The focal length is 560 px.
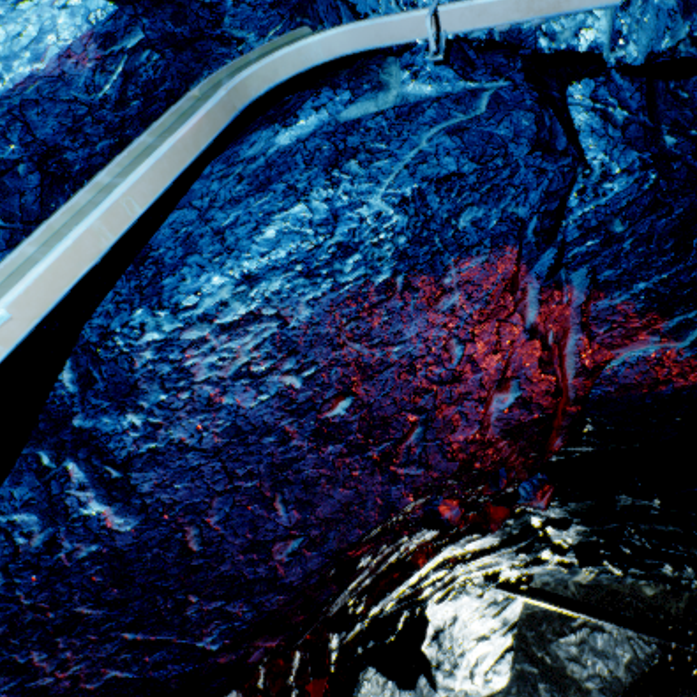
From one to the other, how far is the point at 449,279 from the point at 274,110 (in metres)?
1.08

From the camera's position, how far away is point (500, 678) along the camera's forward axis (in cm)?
1136

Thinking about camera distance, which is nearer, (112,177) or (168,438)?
(112,177)

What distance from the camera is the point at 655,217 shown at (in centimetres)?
227

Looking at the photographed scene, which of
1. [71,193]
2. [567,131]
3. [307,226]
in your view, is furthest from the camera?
[71,193]

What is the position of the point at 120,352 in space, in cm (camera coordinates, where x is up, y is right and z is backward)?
(0, -79, -210)

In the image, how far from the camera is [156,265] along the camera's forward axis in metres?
2.16

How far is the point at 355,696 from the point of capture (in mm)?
12489

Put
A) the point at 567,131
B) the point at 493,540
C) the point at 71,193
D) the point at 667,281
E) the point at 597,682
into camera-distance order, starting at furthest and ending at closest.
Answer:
the point at 597,682 > the point at 493,540 > the point at 71,193 > the point at 667,281 > the point at 567,131

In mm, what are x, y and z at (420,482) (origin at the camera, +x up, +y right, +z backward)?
(-602, 346, -2618)

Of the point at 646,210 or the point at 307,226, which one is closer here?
the point at 307,226

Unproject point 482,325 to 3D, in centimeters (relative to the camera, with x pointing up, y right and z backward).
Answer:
(11, 59, -237)

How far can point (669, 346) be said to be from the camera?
2.56 metres

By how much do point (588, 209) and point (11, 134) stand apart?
236 cm

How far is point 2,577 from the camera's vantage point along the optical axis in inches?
94.2

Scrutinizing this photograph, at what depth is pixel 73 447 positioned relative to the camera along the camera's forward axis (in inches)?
90.1

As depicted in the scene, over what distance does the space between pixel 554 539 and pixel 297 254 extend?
176 inches

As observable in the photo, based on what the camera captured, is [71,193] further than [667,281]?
Yes

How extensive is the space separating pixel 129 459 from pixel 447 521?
1.43 m

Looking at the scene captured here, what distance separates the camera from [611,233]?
7.64ft

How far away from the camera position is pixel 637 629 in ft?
29.9

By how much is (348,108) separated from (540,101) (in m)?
0.80

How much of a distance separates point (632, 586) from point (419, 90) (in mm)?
15805
